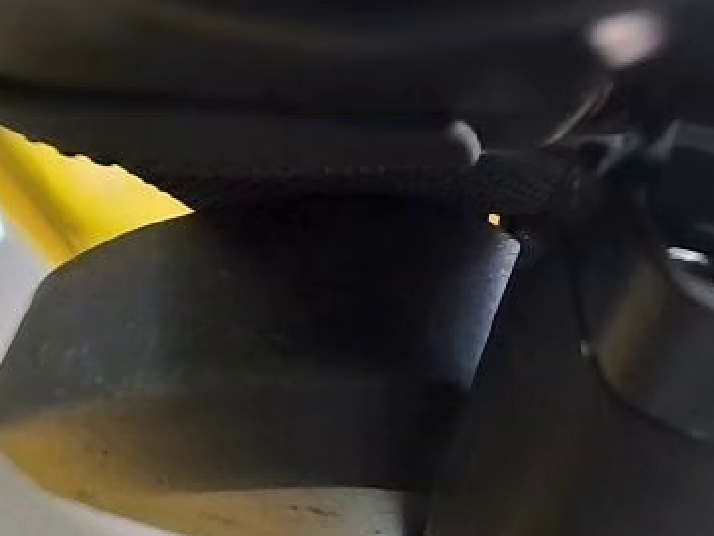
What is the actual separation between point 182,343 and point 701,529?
85mm

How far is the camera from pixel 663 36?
5.4 centimetres

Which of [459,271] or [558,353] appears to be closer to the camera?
[558,353]

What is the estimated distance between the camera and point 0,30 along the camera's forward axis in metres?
0.062

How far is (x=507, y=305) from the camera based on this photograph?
75 millimetres

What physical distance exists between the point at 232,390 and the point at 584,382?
0.059 meters

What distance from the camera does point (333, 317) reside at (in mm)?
98

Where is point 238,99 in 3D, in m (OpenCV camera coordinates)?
(-0.012, -0.017, 0.065)

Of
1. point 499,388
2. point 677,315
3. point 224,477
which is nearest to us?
point 677,315

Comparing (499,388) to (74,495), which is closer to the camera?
(499,388)

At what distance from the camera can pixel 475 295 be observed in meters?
0.093

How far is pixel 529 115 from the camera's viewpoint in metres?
0.062

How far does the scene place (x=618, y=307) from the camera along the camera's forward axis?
6.0cm

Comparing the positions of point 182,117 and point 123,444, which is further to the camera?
point 123,444

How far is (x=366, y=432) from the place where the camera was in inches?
3.79

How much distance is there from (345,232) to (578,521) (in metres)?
0.057

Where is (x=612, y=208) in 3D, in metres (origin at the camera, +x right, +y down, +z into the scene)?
(0.027, -0.006, 0.063)

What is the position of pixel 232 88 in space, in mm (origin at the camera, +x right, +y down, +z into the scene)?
(-12, -18, 64)

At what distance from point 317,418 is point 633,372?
53 millimetres

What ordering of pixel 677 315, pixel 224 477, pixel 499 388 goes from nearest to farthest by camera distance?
pixel 677 315
pixel 499 388
pixel 224 477

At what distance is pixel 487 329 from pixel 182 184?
52 mm

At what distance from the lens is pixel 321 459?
100 millimetres
